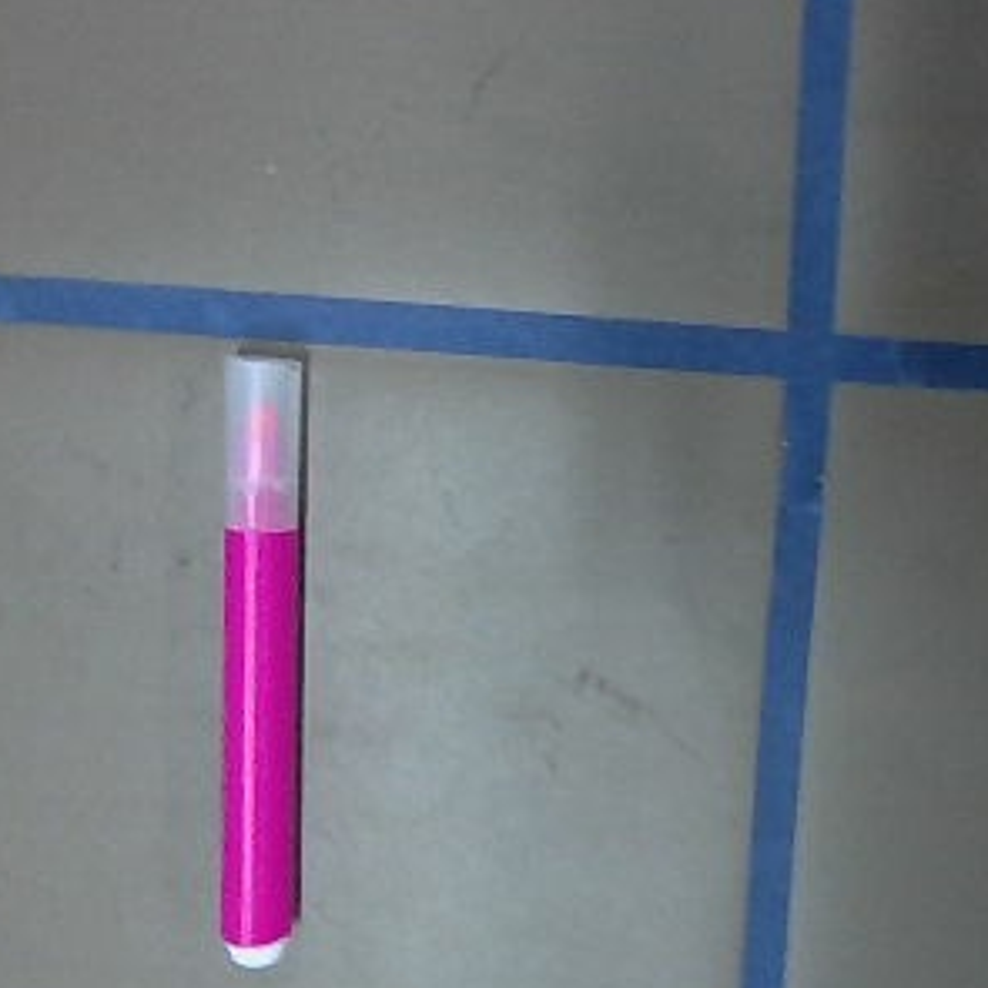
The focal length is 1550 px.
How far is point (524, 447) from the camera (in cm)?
33.2
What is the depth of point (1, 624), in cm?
34.1
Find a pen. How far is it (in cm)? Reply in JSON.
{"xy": [262, 527], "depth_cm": 32.8}
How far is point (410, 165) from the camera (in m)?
0.321
